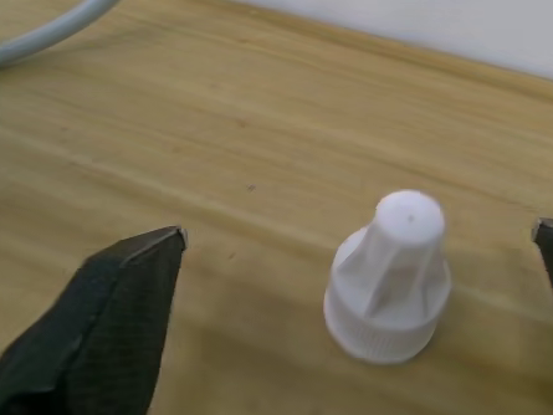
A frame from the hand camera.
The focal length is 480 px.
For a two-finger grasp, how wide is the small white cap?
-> 2.4 cm.
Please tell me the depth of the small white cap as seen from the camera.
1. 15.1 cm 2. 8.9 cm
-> 2.
